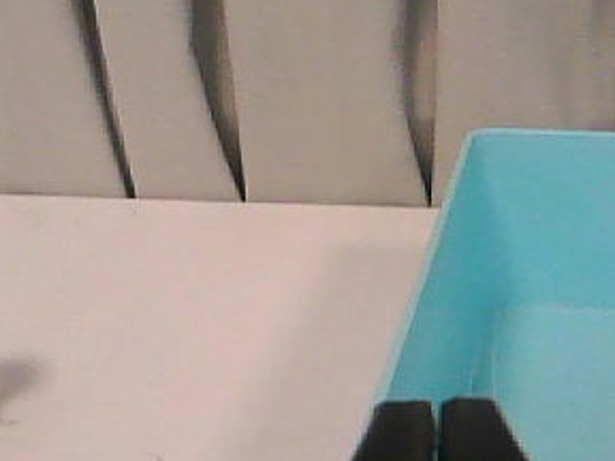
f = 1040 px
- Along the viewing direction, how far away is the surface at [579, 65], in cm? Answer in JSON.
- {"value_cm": 61.5}
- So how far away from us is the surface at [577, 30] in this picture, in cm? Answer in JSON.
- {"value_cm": 60.4}
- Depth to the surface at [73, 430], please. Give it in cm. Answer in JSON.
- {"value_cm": 50.0}
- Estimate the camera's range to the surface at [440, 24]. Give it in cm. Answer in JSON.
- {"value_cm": 61.4}
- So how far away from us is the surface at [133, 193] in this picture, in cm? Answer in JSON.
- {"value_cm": 73.7}
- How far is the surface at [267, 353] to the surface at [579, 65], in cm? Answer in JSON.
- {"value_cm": 25.6}
